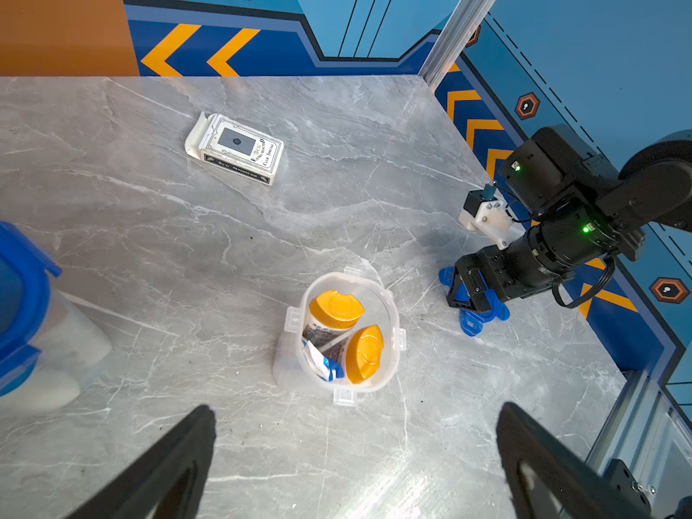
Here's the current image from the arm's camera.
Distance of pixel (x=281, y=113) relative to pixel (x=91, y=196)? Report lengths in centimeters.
26.4
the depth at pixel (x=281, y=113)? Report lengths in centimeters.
45.3
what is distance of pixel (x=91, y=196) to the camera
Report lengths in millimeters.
309
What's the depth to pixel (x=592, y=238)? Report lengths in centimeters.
26.1
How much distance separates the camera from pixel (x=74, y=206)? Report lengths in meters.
0.301
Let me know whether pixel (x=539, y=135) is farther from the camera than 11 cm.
Yes.
